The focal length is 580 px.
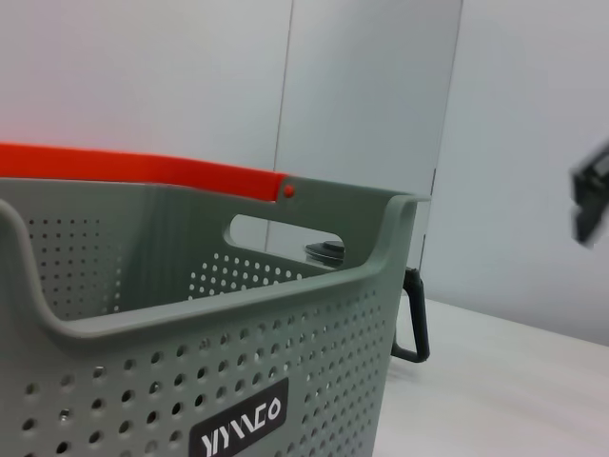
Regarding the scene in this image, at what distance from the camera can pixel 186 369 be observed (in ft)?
0.650

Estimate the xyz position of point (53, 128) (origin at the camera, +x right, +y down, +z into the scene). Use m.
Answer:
(-0.179, -0.077, 0.430)

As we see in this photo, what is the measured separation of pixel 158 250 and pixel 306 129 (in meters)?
0.264

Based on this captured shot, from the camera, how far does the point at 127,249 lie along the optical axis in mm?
474

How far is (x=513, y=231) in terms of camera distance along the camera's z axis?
90.6 cm

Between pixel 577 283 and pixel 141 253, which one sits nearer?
pixel 141 253

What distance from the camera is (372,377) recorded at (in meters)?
0.335

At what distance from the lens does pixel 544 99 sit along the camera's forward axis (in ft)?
2.874

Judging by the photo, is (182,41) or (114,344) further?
(182,41)

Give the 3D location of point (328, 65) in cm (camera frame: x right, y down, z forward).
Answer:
(3.6, -19.8, 68.6)

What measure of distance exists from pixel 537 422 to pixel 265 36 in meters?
0.448

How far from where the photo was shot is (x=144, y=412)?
187 millimetres

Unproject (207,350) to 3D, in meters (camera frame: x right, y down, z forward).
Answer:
(-0.032, 0.042, 0.205)

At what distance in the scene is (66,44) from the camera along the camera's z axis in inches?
16.82

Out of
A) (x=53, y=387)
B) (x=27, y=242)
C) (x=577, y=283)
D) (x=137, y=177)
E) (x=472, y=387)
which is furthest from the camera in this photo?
(x=577, y=283)

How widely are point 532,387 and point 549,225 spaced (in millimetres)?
354

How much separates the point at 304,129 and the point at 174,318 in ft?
1.688

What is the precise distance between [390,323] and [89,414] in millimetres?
211

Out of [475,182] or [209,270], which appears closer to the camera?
[209,270]

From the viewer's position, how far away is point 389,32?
2.565 ft

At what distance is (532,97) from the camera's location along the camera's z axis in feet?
2.903

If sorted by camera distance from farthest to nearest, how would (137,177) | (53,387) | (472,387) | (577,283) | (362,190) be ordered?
1. (577,283)
2. (472,387)
3. (137,177)
4. (362,190)
5. (53,387)
